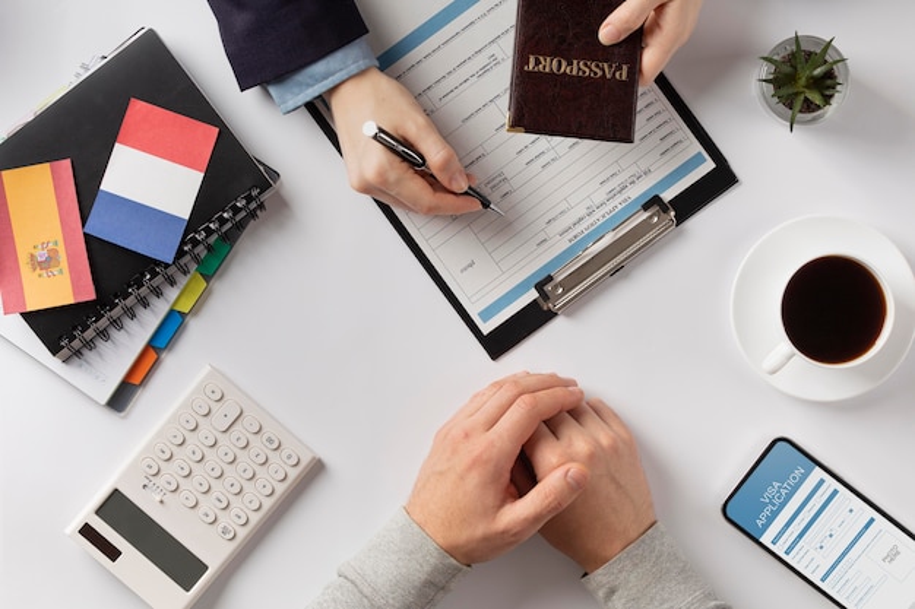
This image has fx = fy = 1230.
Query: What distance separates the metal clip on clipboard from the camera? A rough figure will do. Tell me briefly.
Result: Approximately 920 mm.
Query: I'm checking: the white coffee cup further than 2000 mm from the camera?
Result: nope
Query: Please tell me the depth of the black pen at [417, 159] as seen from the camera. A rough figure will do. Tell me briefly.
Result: 883 mm or so.
